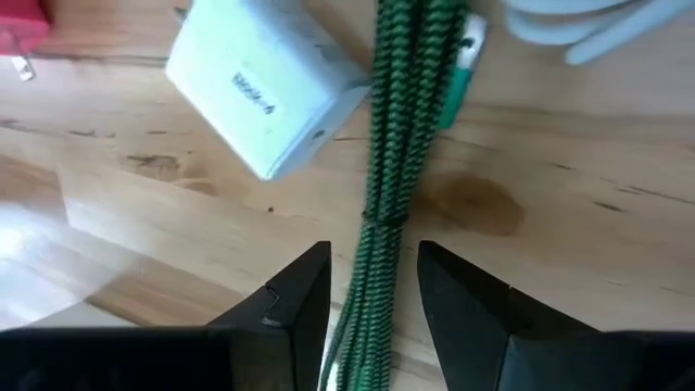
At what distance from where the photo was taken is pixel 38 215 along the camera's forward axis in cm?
20.7

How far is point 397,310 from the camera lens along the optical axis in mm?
129

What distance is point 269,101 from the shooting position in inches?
3.56

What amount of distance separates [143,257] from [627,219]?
200 mm

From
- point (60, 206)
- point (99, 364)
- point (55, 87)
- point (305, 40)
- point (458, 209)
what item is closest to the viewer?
point (99, 364)

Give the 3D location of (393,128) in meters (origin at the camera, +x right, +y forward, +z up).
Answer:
(0.012, 0.095, 0.019)

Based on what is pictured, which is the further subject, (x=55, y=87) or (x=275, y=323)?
(x=55, y=87)

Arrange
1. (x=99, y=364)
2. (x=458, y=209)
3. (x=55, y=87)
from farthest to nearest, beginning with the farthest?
(x=55, y=87) > (x=458, y=209) > (x=99, y=364)

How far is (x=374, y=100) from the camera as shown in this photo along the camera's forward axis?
0.095 m

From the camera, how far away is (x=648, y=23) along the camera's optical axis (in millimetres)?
73

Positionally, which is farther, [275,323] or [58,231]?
[58,231]

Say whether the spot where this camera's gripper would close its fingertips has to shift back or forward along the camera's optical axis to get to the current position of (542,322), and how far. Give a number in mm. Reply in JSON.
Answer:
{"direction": "back", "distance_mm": 49}

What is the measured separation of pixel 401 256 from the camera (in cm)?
12.0

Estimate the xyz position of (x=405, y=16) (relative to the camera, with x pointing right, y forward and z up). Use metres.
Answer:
(0.013, 0.085, 0.044)

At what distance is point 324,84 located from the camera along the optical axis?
8.4cm

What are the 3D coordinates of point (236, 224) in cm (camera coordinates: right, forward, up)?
(-4.7, 14.6, -1.1)

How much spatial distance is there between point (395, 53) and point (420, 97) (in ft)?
0.041

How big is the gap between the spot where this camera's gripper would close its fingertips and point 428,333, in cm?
3.9

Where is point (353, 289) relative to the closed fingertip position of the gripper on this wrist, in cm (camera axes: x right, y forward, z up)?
(-0.9, 1.0, -1.2)

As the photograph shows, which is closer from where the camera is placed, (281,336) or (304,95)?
(281,336)

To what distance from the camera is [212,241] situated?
0.509 feet

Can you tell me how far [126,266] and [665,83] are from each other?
0.753 ft

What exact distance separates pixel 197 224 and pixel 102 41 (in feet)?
0.275

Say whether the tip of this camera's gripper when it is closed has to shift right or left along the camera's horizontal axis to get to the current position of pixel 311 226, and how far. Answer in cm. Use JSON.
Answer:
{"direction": "left", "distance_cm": 2.5}

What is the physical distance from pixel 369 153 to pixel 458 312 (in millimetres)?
49

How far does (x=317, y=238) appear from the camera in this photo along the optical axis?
0.433 ft

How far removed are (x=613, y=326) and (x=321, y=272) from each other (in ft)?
0.286
